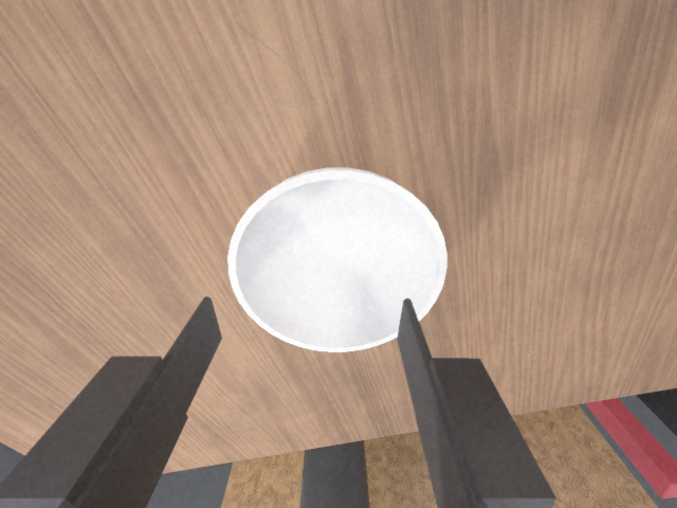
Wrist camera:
(1) How far off is the bowl at (336, 259) from whoever took this picture? Round it. Don't use digits.
Solution: sixteen centimetres
(2) Which is the far one, pixel (213, 363) or pixel (180, 240)?
Solution: pixel (213, 363)
(3) Which is farther out, pixel (262, 359) or pixel (377, 76)?
Solution: pixel (262, 359)
(4) Tell me: pixel (666, 252) or pixel (213, 19), which is nearer the camera?
Solution: pixel (213, 19)
(5) Is pixel (525, 331) more than 8 centimetres from where the picture was taken? Return a boolean.
Solution: true
(6) Distance, pixel (213, 19) to the bowl at (336, 259)? Round it. Don't use digits.
Solution: twelve centimetres
